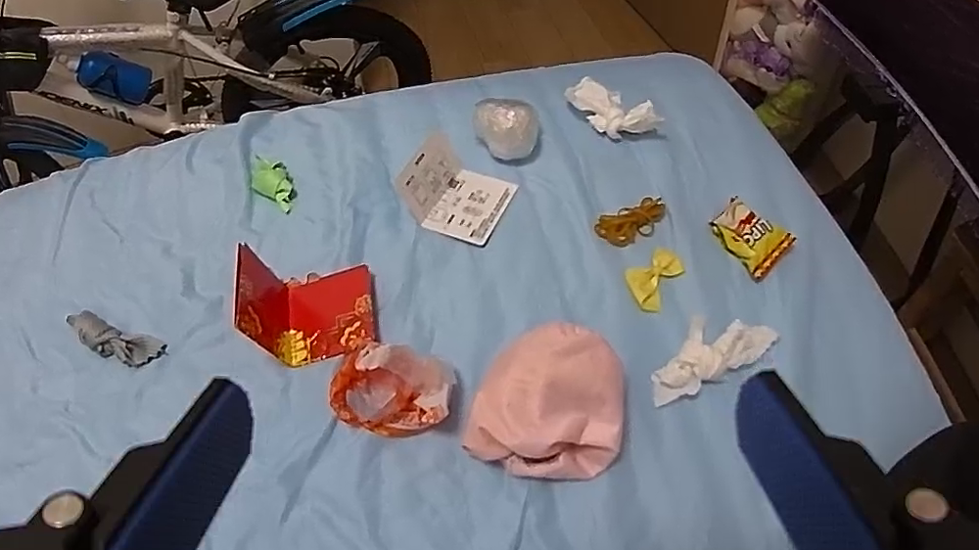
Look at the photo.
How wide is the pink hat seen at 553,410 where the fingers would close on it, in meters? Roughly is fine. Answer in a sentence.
The true width of the pink hat seen at 553,410 is 0.11 meters.
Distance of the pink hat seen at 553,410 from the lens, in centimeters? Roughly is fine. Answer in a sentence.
Measured from the camera, the pink hat seen at 553,410 is 42 centimeters away.
